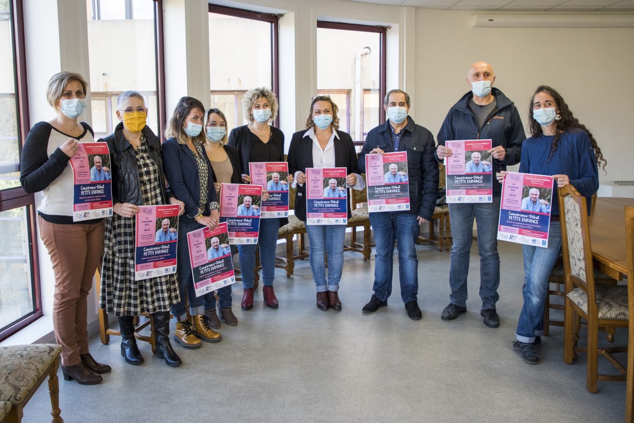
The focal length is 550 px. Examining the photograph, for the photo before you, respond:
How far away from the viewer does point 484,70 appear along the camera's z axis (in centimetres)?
352

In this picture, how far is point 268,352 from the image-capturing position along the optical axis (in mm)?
3428

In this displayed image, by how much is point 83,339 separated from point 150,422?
74cm

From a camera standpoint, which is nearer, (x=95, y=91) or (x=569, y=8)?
(x=95, y=91)

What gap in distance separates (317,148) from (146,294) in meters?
1.56

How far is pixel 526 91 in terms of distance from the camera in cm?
678

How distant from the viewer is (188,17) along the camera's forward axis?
463 centimetres

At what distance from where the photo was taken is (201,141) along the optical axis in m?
3.39

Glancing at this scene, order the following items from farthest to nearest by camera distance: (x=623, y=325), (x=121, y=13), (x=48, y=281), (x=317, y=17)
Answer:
(x=317, y=17) > (x=121, y=13) > (x=48, y=281) > (x=623, y=325)

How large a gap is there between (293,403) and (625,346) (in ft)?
6.39

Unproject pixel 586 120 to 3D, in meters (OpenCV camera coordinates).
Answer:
(3.38, -1.14, 6.94)

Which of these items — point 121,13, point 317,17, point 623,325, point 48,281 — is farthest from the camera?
point 317,17

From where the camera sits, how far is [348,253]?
6.09m

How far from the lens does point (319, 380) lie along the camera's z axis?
3039 mm

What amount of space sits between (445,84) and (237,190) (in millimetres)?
3883

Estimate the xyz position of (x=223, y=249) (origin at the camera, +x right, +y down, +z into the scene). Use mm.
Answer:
(-587, 240, 3471)

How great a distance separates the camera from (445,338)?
11.8ft

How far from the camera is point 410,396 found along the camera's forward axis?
9.36ft

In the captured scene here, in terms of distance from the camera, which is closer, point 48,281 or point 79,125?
point 79,125

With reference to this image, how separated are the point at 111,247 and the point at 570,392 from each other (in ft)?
8.33

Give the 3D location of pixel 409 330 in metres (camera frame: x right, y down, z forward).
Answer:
(0.63, 0.81, 3.77)

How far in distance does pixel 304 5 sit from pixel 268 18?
403mm

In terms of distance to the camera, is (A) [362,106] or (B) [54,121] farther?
(A) [362,106]
